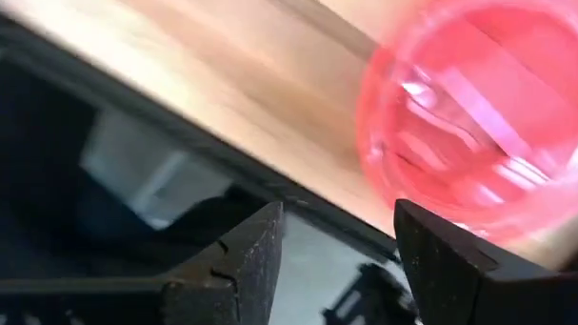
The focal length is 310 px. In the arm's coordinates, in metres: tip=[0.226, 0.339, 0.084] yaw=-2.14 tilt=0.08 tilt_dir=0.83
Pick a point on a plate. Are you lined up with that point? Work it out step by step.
Plate: at (495, 112)
Where the gripper would land: (339, 142)
Offset right in the image ≈ 0.089 m
Offset up in the image ≈ 0.020 m
Image right, in the arm's axes = (cos(yaw), sin(yaw)) = (cos(-2.14), sin(-2.14)) = (-0.539, -0.842)
Image up, in the arm's axes = (-sin(yaw), cos(yaw)) = (0.842, -0.539)
Move = offset right * image right + offset up * image up = 0.089 * (-0.539, -0.842) + 0.020 * (0.842, -0.539) = (-0.031, -0.086) m
Goal = tip + move = (0.226, 0.339) + (-0.031, -0.086) = (0.195, 0.253) m
Length of the move = sqrt((-0.031)^2 + (-0.086)^2) = 0.091 m
Lined up (within 0.02 m)? 0.091 >= 0.02, so no
